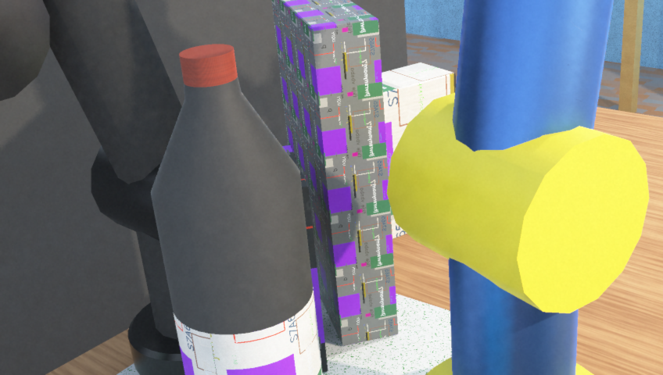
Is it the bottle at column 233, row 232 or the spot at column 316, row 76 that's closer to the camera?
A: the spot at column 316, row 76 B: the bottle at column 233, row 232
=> B: the bottle at column 233, row 232
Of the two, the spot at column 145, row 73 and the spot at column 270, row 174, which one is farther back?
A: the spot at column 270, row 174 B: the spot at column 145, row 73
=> B: the spot at column 145, row 73
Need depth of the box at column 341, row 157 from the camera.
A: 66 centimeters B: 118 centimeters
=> A: 66 centimeters
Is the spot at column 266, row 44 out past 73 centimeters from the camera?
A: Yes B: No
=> A: Yes
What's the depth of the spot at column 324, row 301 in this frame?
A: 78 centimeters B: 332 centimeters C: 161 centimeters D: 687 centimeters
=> A: 78 centimeters
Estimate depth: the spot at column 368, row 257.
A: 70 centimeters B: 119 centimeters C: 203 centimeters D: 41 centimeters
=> A: 70 centimeters
